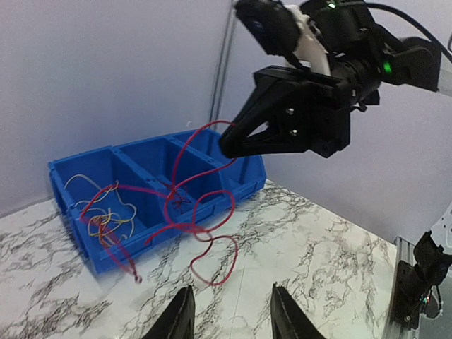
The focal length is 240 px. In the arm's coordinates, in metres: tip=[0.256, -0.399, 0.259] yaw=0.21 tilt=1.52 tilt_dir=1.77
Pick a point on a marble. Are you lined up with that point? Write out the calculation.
Marble: at (335, 266)
Spot straight below the gripper: below the picture
Error right in the picture ≈ 0.266 m
Error up in the picture ≈ 0.245 m
Picture right, in the arm's axes = (cos(yaw), sin(yaw)) = (cos(0.21), sin(0.21)) = (0.978, 0.208)
Picture up, in the arm's axes = (-sin(yaw), cos(yaw)) = (-0.208, 0.978)
Move = error right · picture right + error up · picture up = 0.266 · (0.978, 0.208) + 0.245 · (-0.208, 0.978) = (0.209, 0.295) m
New position = tip + move = (0.256, -0.399) + (0.209, 0.295) = (0.465, -0.104) m
Distance to move = √(0.209² + 0.295²) = 0.362 m
Lined up (within 0.02 m)? 0.362 ≥ 0.02, so no
